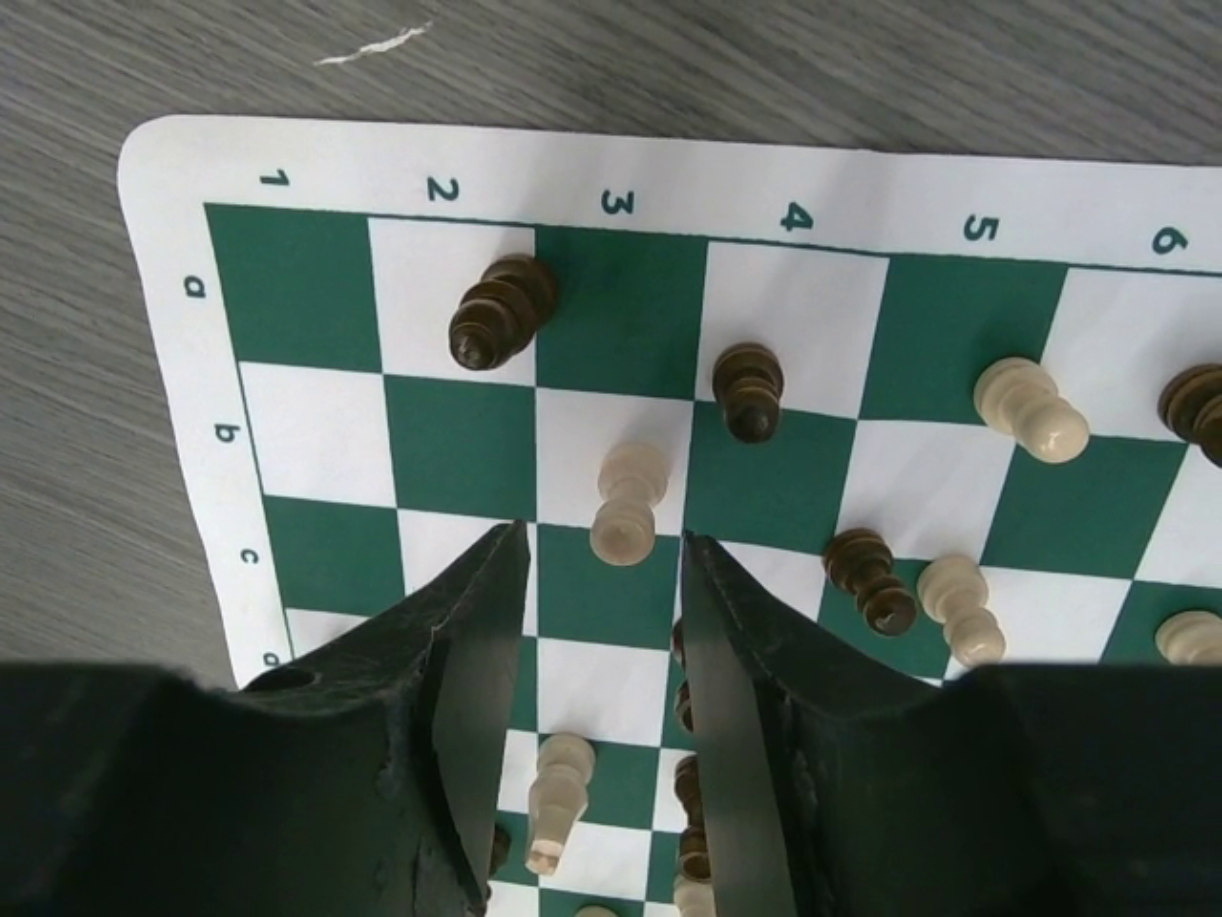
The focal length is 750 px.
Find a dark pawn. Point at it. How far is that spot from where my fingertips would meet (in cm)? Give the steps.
Where the fingertips would meet: pixel (599, 548), depth ≈ 14.9 cm
Dark pawn: pixel (860, 562), depth ≈ 17.2 cm
Forward = object depth - fingertip depth = 17.2 - 14.9 = 2.3 cm
Right of the fingertips ≈ 6.0 cm
Down from the fingertips ≈ 0.6 cm
Distance = √(forward² + right² + down²) = √(2.3² + 6.0² + 0.6²) = 6.5 cm
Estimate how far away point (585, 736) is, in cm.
22.2
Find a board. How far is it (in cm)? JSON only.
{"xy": [312, 253], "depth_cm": 16.6}
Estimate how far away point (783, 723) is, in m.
0.062
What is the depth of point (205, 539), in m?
0.205
